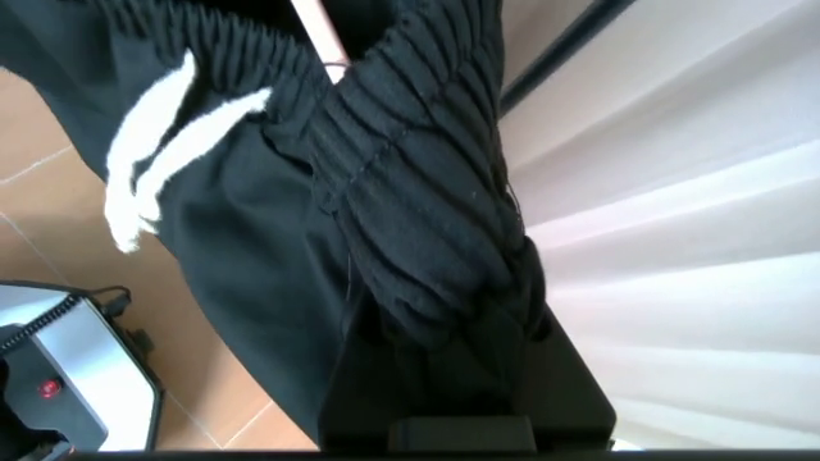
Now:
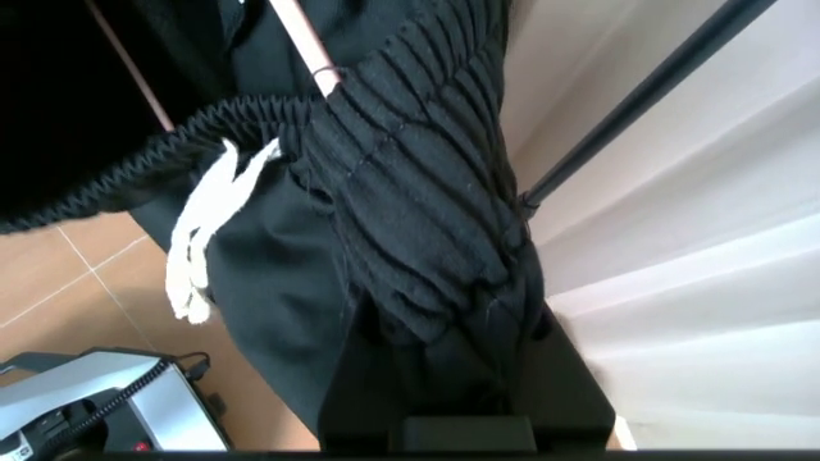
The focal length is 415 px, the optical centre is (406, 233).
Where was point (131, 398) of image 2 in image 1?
[35, 335]
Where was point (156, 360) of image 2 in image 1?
[65, 295]
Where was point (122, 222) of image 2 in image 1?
[19, 138]
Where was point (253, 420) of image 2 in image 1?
[184, 357]
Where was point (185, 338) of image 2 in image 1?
[101, 271]
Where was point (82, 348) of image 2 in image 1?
out of view
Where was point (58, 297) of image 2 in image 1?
out of view
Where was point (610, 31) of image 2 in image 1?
out of view
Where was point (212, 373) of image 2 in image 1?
[135, 309]
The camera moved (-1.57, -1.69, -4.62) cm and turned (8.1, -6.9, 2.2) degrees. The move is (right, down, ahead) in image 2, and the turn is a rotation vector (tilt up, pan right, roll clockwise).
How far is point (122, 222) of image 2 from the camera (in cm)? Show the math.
Match in image 1: (19, 138)
Lens distortion: too large to triangulate
Depth by eye ~ 118.8 cm
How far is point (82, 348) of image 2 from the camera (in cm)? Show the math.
Match in image 1: out of view, so can't triangulate
Depth by eye ~ 104.5 cm
